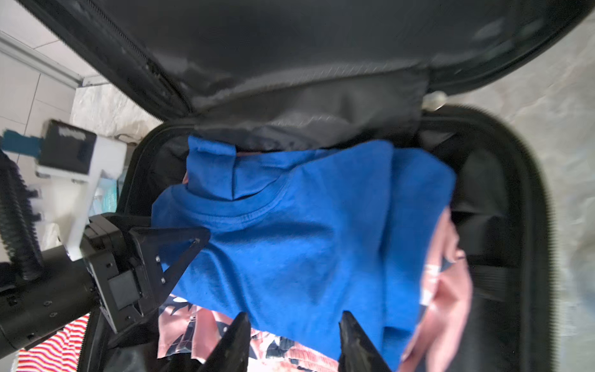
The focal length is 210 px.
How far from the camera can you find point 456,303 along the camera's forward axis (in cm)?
13.1

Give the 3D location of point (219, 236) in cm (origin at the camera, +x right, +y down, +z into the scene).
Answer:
(-8.4, 5.1, 22.5)

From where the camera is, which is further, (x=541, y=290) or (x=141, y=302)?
(x=141, y=302)

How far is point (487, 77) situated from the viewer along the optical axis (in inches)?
5.89

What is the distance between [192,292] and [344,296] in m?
0.172

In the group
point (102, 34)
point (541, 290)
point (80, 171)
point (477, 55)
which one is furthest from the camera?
point (102, 34)

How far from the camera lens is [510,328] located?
0.137m

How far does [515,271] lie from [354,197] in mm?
110

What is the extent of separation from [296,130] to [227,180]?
90mm

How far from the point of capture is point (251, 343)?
0.735 feet

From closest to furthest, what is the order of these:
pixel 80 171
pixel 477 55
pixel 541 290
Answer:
pixel 541 290, pixel 477 55, pixel 80 171

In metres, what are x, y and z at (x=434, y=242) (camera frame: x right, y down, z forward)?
(0.087, 0.034, 0.138)

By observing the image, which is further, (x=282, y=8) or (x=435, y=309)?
(x=282, y=8)

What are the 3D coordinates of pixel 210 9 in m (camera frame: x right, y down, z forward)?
(-0.067, -0.127, 0.172)

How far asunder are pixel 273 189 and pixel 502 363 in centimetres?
20.3

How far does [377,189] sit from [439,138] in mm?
72

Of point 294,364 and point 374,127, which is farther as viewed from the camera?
point 294,364

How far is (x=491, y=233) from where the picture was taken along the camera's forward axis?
0.532 feet

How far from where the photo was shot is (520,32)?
0.138 metres

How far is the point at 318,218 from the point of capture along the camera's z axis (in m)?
0.188

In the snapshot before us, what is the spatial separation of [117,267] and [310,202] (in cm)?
16.8

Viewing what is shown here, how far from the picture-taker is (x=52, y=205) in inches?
6.55

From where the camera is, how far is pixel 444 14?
5.50 inches
